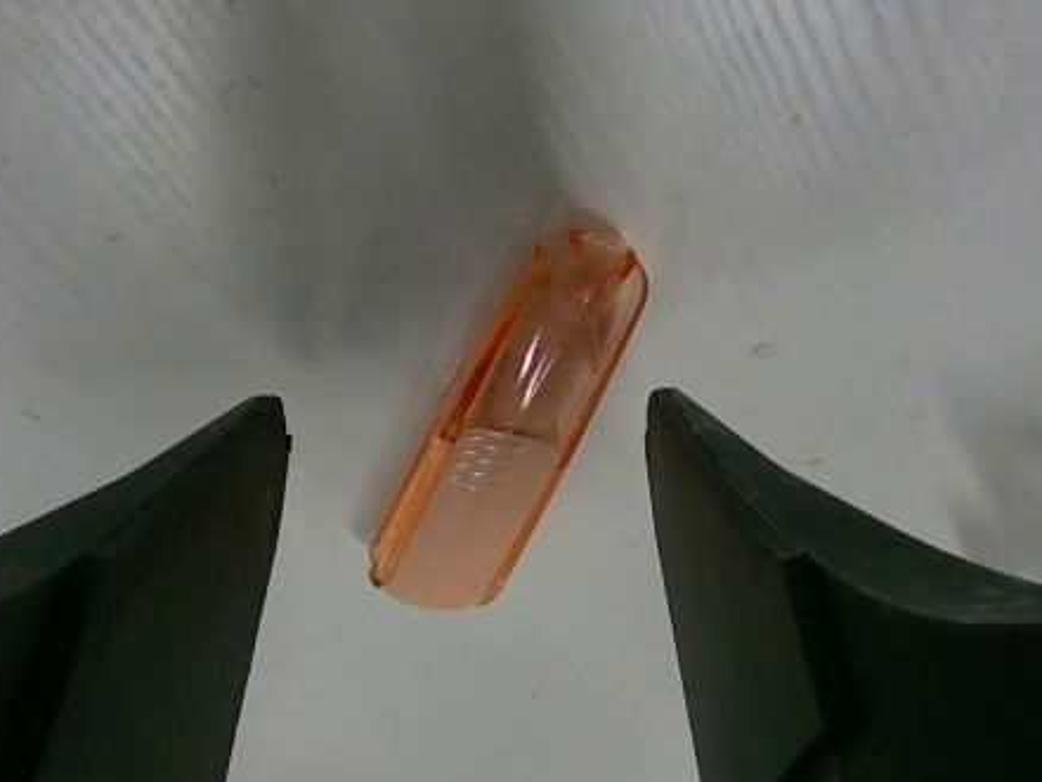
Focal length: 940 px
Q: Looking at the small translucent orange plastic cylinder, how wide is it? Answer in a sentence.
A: The real-world width of the small translucent orange plastic cylinder is close to 1.0 inches.
